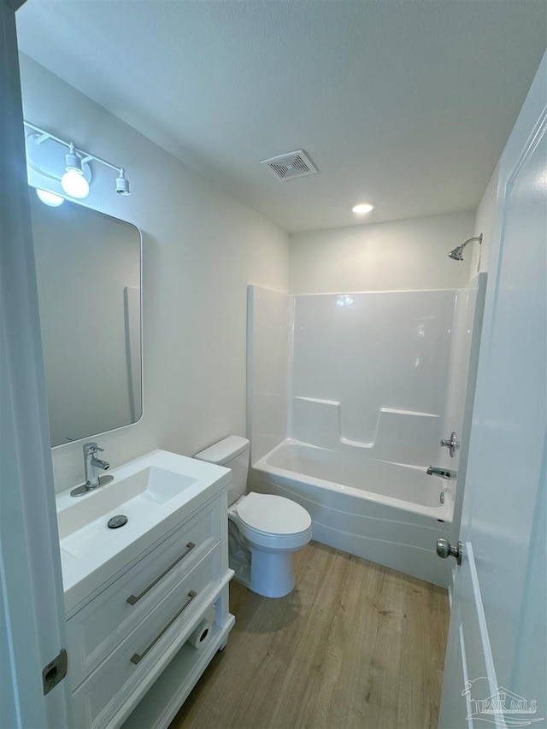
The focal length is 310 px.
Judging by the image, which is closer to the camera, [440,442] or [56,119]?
[56,119]

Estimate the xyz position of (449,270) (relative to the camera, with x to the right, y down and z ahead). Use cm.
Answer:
(139, -75, 247)

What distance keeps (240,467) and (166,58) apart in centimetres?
205

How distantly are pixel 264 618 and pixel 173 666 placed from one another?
0.54 meters

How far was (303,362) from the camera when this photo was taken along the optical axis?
3.03 meters

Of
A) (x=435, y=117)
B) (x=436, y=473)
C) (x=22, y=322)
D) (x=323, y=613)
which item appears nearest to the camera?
(x=22, y=322)

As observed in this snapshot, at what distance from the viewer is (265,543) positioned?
5.69 feet

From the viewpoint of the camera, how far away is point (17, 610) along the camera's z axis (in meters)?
0.45

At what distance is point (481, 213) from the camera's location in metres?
2.09

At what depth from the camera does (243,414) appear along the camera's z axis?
8.05 feet

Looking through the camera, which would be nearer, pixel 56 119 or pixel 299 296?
pixel 56 119

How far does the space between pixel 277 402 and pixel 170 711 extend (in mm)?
2032

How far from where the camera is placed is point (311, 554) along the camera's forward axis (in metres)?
2.21

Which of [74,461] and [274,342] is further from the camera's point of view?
[274,342]

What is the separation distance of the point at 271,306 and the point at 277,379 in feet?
2.24

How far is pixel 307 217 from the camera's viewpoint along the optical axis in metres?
2.52

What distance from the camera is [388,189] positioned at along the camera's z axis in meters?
2.02

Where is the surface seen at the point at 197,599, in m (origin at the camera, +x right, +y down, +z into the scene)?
(-0.33, 1.01, 1.34)

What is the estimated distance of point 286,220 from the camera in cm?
261

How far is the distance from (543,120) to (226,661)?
2172 millimetres

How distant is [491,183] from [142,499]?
8.37 feet

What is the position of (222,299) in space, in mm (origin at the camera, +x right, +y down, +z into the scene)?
(-343, -438, 2098)

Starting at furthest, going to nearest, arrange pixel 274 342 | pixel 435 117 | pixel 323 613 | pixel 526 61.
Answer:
pixel 274 342 → pixel 323 613 → pixel 435 117 → pixel 526 61
